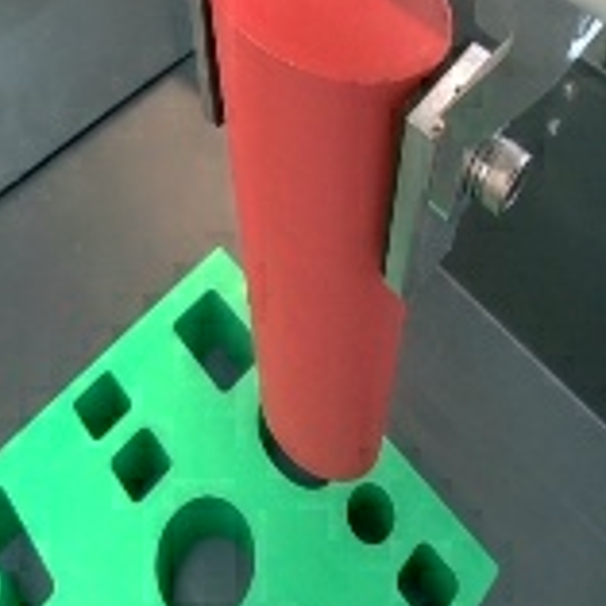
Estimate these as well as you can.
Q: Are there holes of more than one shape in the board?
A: Yes, there are.
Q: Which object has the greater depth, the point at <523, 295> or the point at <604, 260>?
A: Of the point at <523, 295> and the point at <604, 260>, the camera is farther from the point at <523, 295>.
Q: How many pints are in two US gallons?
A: 16 pints
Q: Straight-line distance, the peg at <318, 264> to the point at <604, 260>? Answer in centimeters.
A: Straight-line distance, the peg at <318, 264> to the point at <604, 260>: 28.3 centimetres.
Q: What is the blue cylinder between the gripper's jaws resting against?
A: The cylinder is red, not blue.
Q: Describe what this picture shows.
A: A gripper holds a red cylinder at a round hole in a green board that has several other round and squarish holes, above a grey surface.
